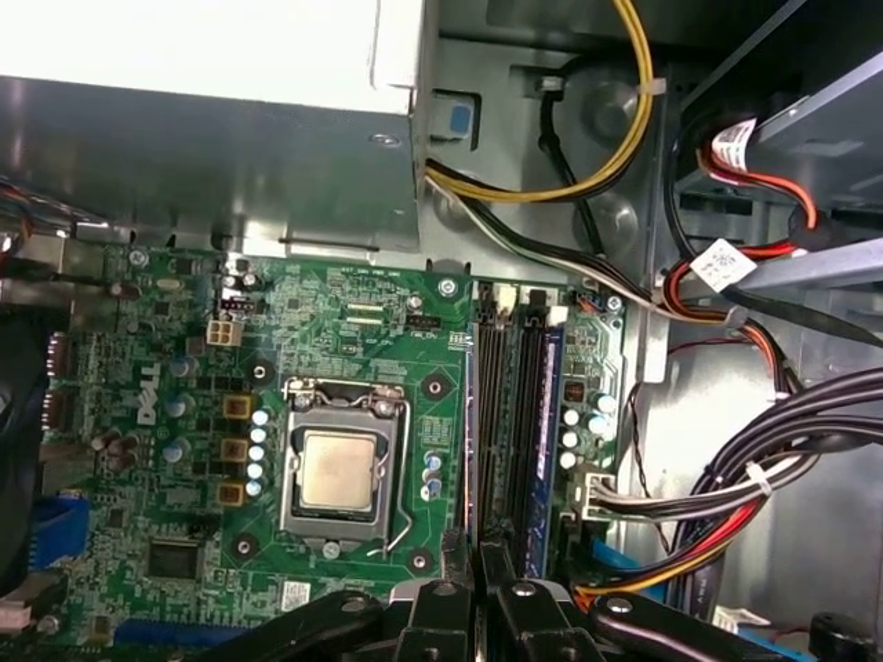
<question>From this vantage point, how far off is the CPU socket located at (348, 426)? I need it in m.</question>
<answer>Looks like 0.229m.</answer>
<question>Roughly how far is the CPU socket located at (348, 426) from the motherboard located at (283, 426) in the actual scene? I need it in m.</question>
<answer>Best guess: 0.028m.</answer>
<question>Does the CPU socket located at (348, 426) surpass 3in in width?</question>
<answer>no</answer>
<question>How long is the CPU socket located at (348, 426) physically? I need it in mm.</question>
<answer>I'd say 67mm.</answer>
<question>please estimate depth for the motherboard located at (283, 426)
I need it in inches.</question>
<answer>Looks like 9.1in.</answer>
